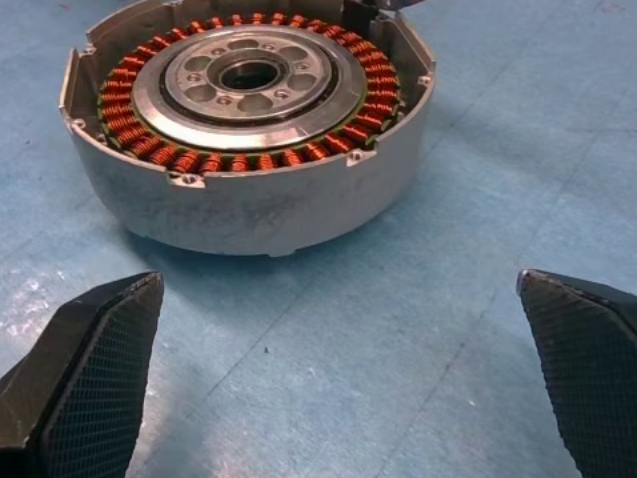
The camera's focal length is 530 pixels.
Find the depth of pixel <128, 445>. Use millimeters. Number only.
83
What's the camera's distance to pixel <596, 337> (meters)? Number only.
0.081
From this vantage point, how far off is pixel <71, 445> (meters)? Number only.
0.063
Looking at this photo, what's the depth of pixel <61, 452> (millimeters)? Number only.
61
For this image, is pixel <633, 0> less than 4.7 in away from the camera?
no
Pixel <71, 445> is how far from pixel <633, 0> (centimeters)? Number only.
26.1
